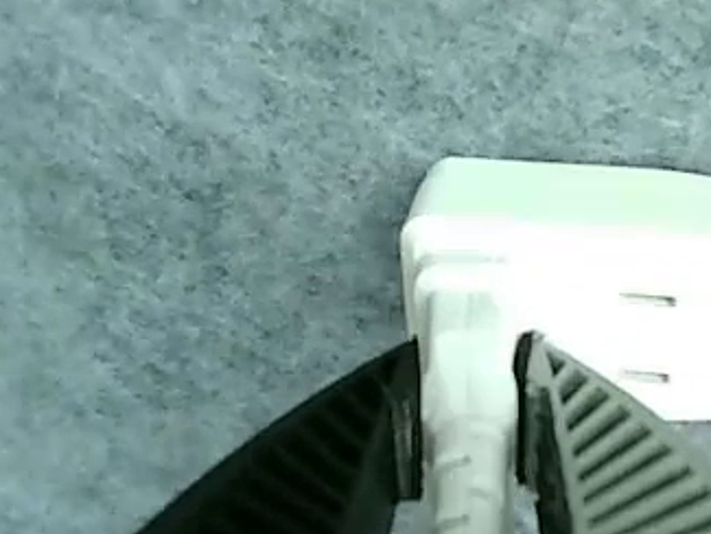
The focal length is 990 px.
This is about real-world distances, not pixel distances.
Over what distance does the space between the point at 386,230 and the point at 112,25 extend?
0.044 m

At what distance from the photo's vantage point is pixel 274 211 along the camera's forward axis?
0.141 m

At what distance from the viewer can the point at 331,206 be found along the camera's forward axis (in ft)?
0.451

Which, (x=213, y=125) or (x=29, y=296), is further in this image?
(x=29, y=296)

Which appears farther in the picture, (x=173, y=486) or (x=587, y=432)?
(x=173, y=486)

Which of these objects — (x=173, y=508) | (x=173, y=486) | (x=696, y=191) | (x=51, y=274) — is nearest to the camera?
(x=173, y=508)

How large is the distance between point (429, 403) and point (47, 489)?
9.5 centimetres

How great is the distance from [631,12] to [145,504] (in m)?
0.125

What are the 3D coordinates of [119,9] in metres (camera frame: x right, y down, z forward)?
(-0.030, -0.033, 0.130)

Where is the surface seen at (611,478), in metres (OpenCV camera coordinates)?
(0.026, 0.022, 0.100)

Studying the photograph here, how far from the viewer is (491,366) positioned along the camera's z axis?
12.4 centimetres

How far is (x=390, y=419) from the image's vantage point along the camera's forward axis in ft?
0.397

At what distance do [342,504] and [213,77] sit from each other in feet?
0.193

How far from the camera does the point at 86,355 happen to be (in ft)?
0.550

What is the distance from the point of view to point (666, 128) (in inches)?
4.59

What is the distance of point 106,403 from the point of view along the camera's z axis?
17.3 centimetres

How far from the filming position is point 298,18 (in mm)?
123
